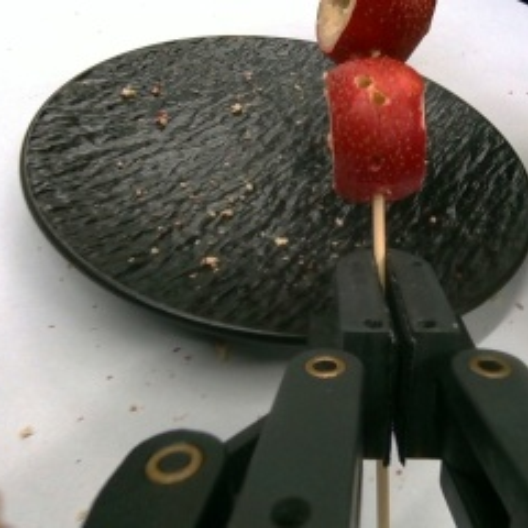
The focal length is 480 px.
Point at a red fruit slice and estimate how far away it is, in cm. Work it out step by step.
Location: (372, 84)
Endpoints: (373, 58), (380, 192)
Span in the image = √((380 - 373)² + (192 - 58)²) = 134 px
Actual span ≈ 2.7 cm
Distance from the camera = focal length × actual span / span in the image = 480 × 2.7 / 134 = 9.7 cm
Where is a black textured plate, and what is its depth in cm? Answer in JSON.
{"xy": [185, 205], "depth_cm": 18.3}
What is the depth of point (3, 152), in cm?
20.4
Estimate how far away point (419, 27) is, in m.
0.098
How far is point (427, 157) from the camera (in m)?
0.232
